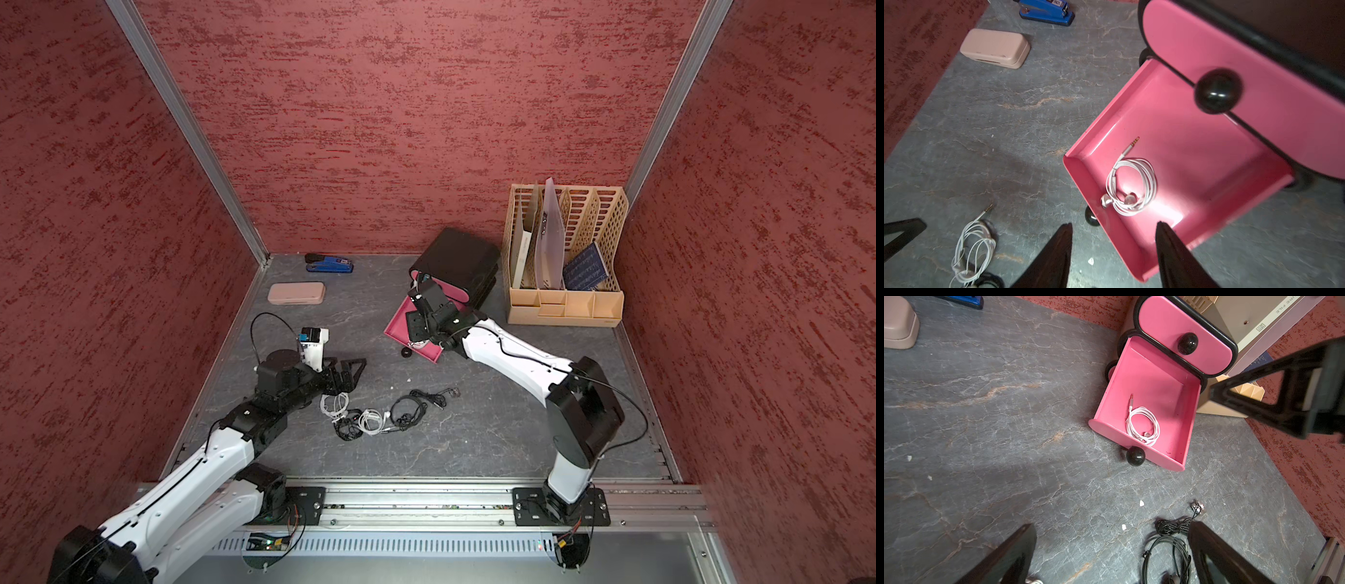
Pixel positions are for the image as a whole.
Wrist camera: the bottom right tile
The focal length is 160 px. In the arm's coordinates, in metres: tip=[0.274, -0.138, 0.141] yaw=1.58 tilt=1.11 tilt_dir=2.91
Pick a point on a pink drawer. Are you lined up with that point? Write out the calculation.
Pink drawer: at (1153, 378)
Spot straight below the gripper: (1065, 542)
Gap right in the picture ≈ 0.118 m
Gap up in the picture ≈ 0.265 m
Picture right, in the arm's axes = (cos(yaw), sin(yaw)) = (cos(1.58), sin(1.58)) = (-0.009, 1.000)
Picture up, in the arm's axes = (-sin(yaw), cos(yaw)) = (-1.000, -0.009)
Move = gap right × picture right + gap up × picture up = 0.118 × (-0.009, 1.000) + 0.265 × (-1.000, -0.009) = (-0.266, 0.116) m
Goal = tip + move = (0.274, -0.138) + (-0.266, 0.116) = (0.008, -0.022) m
Length of the move = √((-0.266)² + 0.116²) = 0.290 m
Lined up (within 0.02 m)? 0.290 ≥ 0.02, so no
